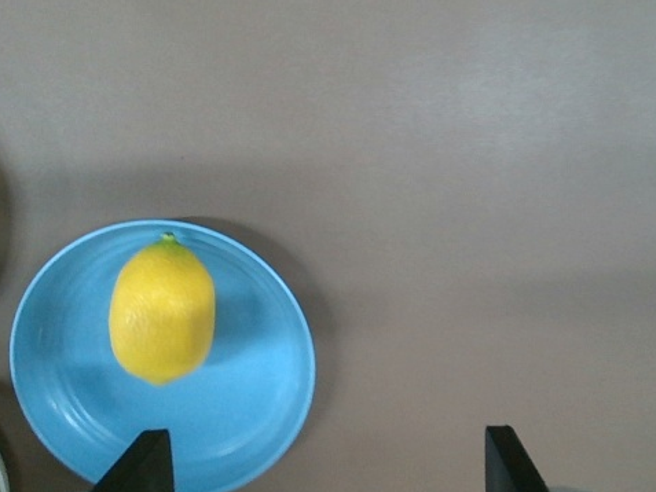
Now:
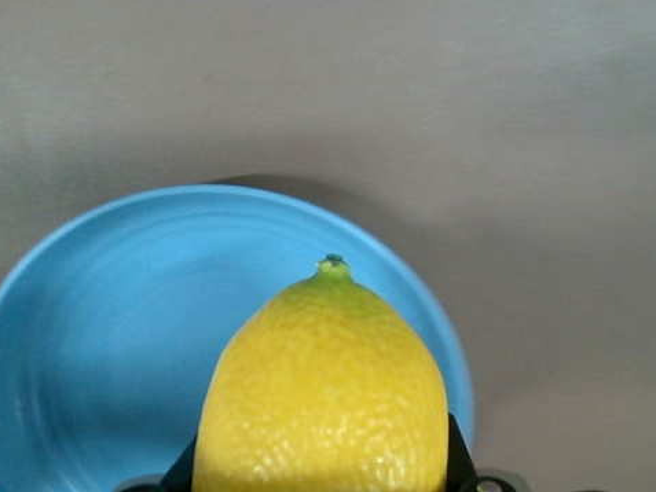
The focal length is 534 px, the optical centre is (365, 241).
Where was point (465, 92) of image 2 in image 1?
[332, 182]
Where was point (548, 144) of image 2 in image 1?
[380, 217]
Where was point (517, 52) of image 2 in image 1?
[364, 162]
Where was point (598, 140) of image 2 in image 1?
[411, 217]
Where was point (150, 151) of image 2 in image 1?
[142, 196]
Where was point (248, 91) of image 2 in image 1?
[204, 167]
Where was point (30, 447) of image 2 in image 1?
[44, 368]
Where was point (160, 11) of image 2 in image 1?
[158, 118]
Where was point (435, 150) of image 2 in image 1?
[312, 213]
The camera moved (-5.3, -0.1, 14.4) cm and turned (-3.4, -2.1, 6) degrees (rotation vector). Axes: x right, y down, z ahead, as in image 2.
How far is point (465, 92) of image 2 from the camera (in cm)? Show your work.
In image 1: (332, 182)
Lens distortion: small
With the camera's turn undone = (332, 182) rotated by (3.4, 2.1, -6) degrees = (344, 153)
Parallax in x = 344 - 465 = -121 px
Pixels from centre = 344 - 365 = -21 px
Depth = (focal length * move right - pixels from centre * move ahead) / parallax = (534 * (-5.3) - (-21) * 14.4) / (-121) = (-2830.2 - (-302.4)) / (-121) = -2527.8 / (-121) = 20.9 cm
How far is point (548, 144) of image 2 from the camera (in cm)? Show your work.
In image 1: (380, 217)
Lens distortion: small
With the camera's turn undone = (380, 217) rotated by (3.4, 2.1, -6) degrees = (395, 183)
Parallax in x = 395 - 548 = -153 px
Pixels from centre = 395 - 365 = 30 px
Depth = (focal length * move right - pixels from centre * move ahead) / parallax = (534 * (-5.3) - 30 * 14.4) / (-153) = (-2830.2 - 432) / (-153) = -3262.2 / (-153) = 21.3 cm
